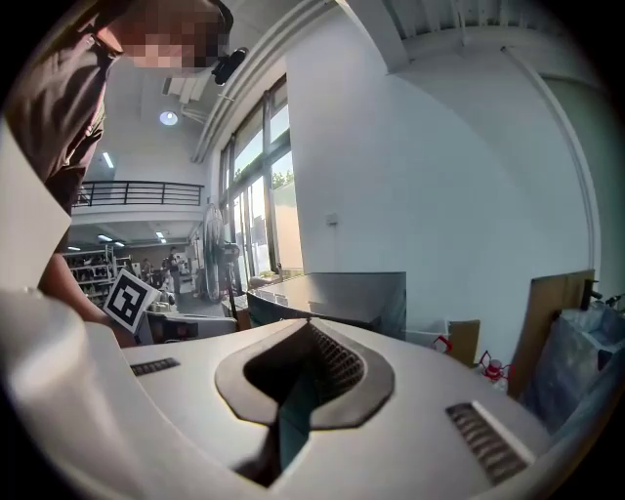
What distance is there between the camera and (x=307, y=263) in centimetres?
141.1

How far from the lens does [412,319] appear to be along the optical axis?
84.8 centimetres

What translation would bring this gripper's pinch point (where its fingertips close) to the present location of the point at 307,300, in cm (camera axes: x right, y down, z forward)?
(-1.7, 11.9, 37.1)

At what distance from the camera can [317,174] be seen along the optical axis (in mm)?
1242

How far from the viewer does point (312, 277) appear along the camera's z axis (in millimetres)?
864

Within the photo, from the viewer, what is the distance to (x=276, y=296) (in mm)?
555

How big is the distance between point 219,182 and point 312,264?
4.266 metres

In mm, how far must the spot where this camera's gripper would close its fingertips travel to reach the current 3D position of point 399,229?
967

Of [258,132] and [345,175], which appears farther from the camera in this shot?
[258,132]

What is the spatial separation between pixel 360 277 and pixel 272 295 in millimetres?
417

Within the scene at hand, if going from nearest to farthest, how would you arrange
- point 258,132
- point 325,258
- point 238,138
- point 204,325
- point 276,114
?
point 204,325, point 325,258, point 276,114, point 258,132, point 238,138

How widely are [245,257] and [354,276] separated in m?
2.665

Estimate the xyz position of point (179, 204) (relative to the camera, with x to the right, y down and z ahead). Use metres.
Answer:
(-4.349, -1.423, 3.672)

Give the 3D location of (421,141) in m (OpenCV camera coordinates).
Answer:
(0.685, -0.691, 0.699)

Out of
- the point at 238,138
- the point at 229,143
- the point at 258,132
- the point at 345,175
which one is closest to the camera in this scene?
the point at 345,175

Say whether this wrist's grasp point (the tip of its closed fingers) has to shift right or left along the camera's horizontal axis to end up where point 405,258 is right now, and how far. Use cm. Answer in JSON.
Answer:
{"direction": "right", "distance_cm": 59.6}

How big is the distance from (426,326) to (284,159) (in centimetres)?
255.8

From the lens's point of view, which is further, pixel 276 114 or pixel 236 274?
pixel 236 274

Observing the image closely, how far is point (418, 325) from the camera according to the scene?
82.1 centimetres

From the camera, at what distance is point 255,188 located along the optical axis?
2.553 metres

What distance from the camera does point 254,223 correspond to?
2.614m

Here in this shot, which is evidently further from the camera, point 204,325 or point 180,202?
point 180,202

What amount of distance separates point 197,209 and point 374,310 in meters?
5.765

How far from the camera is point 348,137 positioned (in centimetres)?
101.7

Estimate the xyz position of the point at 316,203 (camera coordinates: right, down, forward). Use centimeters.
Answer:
(2.2, -40.1, 128.0)

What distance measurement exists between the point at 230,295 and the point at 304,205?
1.027 m

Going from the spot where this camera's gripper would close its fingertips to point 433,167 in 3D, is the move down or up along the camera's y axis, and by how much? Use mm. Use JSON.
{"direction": "up", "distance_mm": 550}
